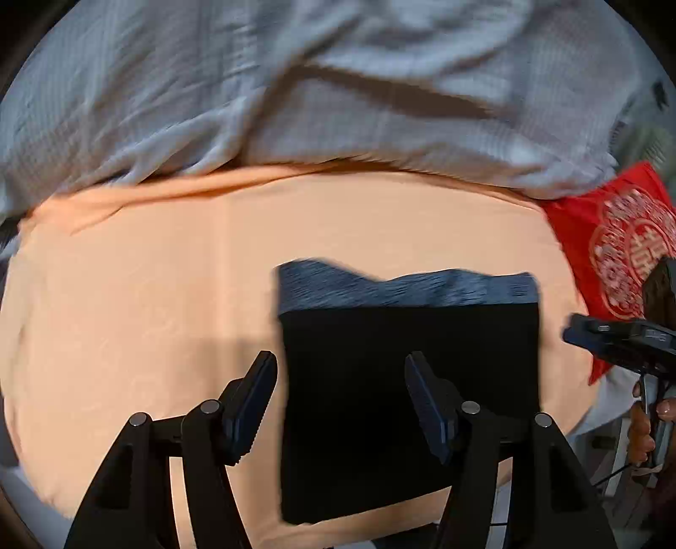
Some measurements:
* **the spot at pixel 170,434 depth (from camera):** 6 centimeters.
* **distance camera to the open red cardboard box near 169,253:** Open red cardboard box not found.
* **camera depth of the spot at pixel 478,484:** 4 centimeters.
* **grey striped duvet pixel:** 339,85
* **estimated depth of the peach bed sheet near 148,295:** 21 centimeters.
